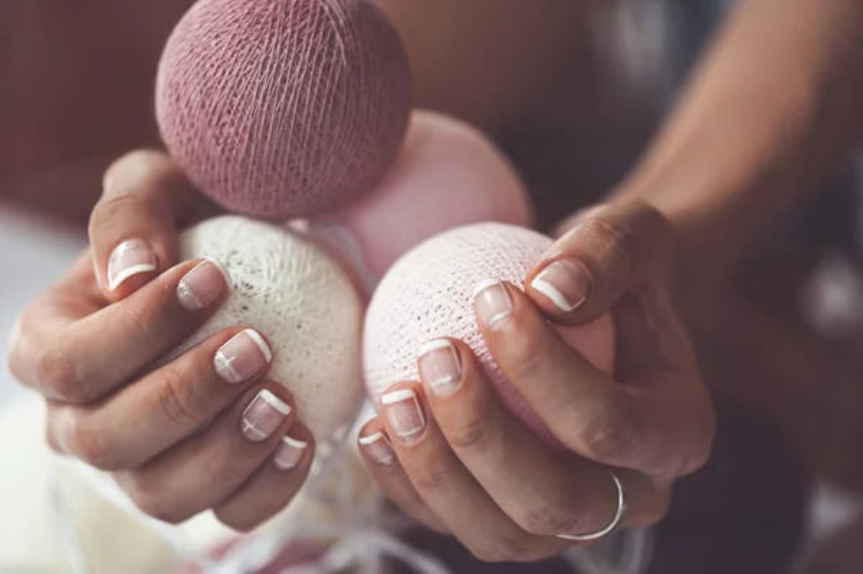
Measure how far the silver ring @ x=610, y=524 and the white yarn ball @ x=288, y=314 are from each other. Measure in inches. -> The distance is about 3.8 in.
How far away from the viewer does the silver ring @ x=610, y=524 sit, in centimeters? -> 34.2 cm.
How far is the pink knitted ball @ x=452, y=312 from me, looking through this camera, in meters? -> 0.322 m, roughly.
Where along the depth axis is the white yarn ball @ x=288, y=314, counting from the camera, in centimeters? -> It's about 32.9 cm away.
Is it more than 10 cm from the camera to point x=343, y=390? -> yes
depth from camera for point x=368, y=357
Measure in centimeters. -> Approximately 33.6 cm.
